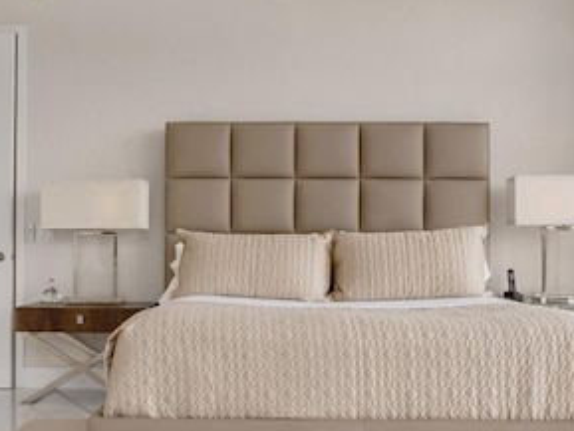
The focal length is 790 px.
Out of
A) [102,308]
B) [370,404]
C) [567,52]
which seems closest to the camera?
[370,404]

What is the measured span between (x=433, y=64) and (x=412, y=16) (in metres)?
0.34

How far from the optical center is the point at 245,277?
4.27m

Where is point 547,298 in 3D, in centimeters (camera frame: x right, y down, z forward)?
(152, 50, 469)

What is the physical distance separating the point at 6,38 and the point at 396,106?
2.58 m

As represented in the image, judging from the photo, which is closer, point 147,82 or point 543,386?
point 543,386

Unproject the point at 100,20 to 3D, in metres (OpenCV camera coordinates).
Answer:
(-1.23, -1.27, 5.16)

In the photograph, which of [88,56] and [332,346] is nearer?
[332,346]

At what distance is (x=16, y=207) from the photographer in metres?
5.08

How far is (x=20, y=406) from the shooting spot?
4491 mm

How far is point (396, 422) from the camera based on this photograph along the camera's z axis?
2.72 meters

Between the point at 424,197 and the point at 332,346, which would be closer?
the point at 332,346

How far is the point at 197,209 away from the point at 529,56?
2.35m

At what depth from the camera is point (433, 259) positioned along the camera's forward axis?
14.0ft

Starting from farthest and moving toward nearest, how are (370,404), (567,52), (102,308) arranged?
(567,52) > (102,308) > (370,404)

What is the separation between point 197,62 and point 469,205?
1968mm

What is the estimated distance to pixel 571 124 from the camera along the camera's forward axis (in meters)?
5.19

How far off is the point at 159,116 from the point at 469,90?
2.01 metres

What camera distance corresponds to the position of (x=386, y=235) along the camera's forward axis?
176 inches

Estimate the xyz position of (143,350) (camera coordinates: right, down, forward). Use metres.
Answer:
(-0.51, 0.48, 2.76)

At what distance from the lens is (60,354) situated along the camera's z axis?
4.86 m

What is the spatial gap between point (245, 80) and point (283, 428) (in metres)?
2.95

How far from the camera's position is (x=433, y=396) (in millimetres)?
2735
